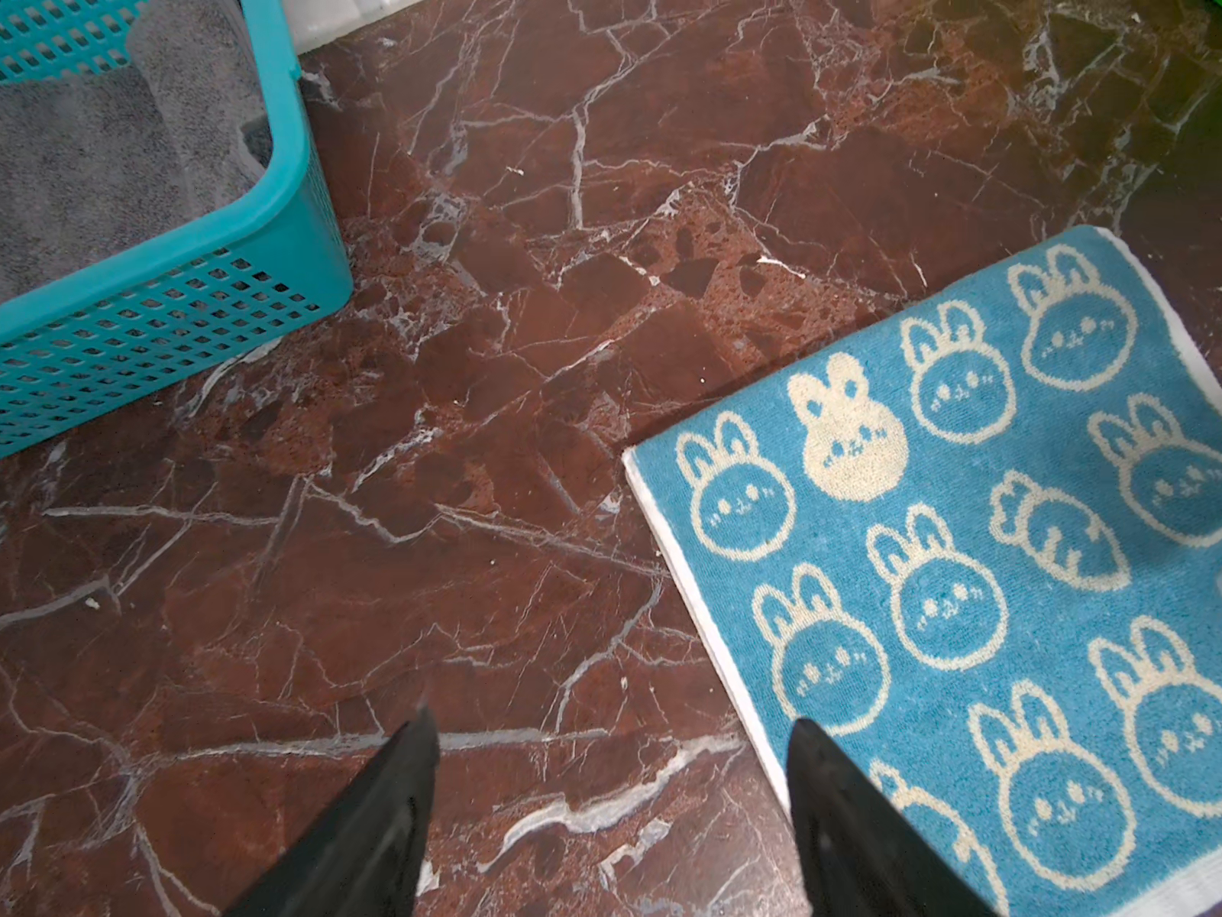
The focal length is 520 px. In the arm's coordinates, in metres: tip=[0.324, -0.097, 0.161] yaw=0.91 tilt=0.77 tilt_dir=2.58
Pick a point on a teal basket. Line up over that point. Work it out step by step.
Teal basket: pixel (3, 380)
Where the gripper would land: (634, 677)
Error right in the picture ≈ -0.279 m
Error up in the picture ≈ 0.121 m
Picture right, in the arm's axes = (cos(yaw), sin(yaw)) = (cos(0.91), sin(0.91)) = (0.614, 0.790)
Picture up, in the arm's axes = (-sin(yaw), cos(yaw)) = (-0.790, 0.614)
Move = error right × picture right + error up × picture up = -0.279 × (0.614, 0.790) + 0.121 × (-0.790, 0.614) = (-0.267, -0.146) m
Target = tip + move = (0.324, -0.097) + (-0.267, -0.146) = (0.057, -0.243) m
Length of the move = √((-0.267)² + (-0.146)²) = 0.304 m
Already lined up (within 0.02 m)? 0.304 ≥ 0.02, so no
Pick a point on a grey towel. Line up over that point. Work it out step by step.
Grey towel: pixel (33, 176)
Where the gripper would land: (634, 677)
Error right in the picture ≈ -0.324 m
Error up in the picture ≈ 0.244 m
Picture right, in the arm's axes = (cos(yaw), sin(yaw)) = (cos(0.91), sin(0.91)) = (0.614, 0.790)
Picture up, in the arm's axes = (-sin(yaw), cos(yaw)) = (-0.790, 0.614)
Move = error right × picture right + error up × picture up = -0.324 × (0.614, 0.790) + 0.244 × (-0.790, 0.614) = (-0.392, -0.106) m
Target = tip + move = (0.324, -0.097) + (-0.392, -0.106) = (-0.068, -0.203) m
Length of the move = √((-0.392)² + (-0.106)²) = 0.406 m
Already lined up (within 0.02 m)? 0.406 ≥ 0.02, so no
